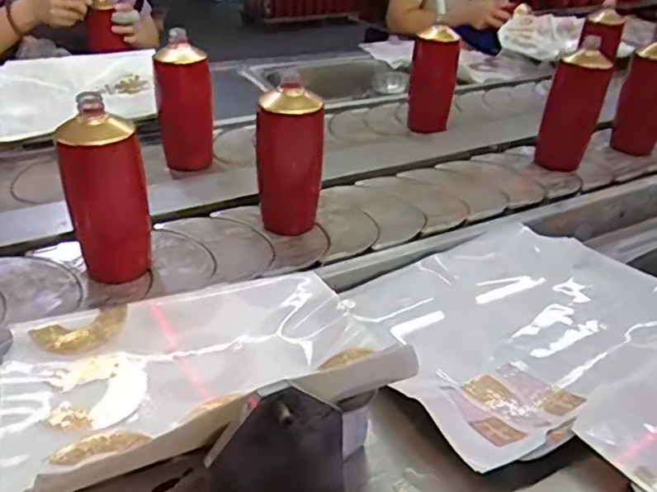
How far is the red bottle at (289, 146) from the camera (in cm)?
76.0
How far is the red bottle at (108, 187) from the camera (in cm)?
65.2
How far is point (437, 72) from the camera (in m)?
1.137
